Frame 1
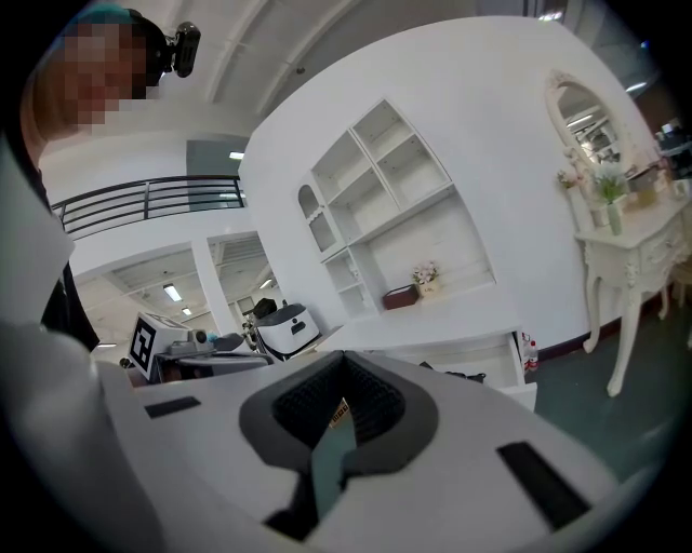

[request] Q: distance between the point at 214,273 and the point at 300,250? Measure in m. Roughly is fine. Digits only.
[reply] 1.3
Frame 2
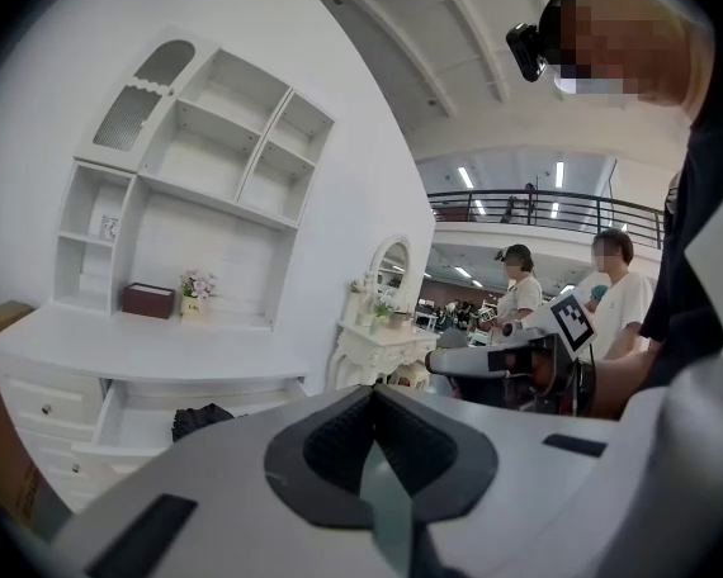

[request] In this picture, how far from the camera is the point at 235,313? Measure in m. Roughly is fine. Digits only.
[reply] 0.9
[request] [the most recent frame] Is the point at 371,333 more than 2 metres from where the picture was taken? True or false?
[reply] false
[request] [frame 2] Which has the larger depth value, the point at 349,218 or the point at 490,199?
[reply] point at 490,199
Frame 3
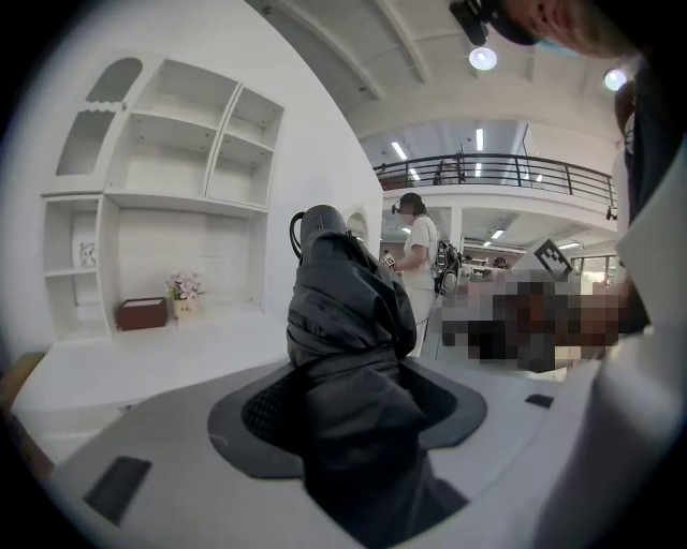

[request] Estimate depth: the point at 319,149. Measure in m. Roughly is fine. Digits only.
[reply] 1.2
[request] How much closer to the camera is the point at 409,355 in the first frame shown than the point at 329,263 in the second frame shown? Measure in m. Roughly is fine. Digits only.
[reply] 0.6
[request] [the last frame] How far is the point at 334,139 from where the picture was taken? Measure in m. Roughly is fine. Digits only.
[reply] 1.3
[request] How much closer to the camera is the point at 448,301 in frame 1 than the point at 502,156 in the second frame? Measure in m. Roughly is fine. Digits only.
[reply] 2.8
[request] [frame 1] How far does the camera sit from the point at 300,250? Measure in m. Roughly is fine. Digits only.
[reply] 1.8
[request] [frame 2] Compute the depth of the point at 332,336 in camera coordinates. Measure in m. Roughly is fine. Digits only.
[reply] 1.4
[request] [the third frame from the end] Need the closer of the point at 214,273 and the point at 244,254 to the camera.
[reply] point at 214,273
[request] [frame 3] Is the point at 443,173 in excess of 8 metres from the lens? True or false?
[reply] false
